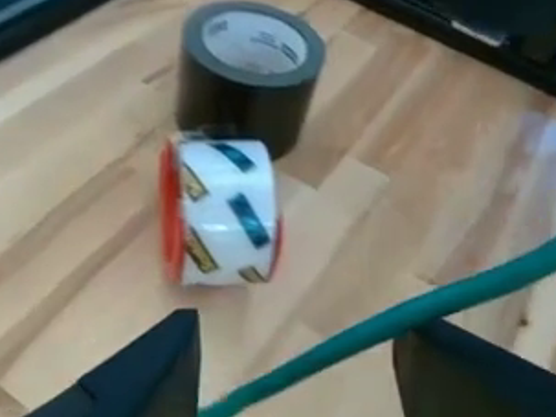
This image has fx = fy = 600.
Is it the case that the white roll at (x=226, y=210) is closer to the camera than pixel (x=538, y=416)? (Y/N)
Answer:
N
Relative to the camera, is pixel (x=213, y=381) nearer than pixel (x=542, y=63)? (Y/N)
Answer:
Y
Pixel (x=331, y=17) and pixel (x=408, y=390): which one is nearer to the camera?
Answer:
pixel (x=408, y=390)
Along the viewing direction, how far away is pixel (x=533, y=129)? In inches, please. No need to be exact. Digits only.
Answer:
23
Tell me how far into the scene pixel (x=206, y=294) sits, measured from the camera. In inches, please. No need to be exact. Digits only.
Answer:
15
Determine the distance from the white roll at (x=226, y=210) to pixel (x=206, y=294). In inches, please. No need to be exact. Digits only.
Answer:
3
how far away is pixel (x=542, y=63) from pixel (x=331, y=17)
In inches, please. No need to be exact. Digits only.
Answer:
9
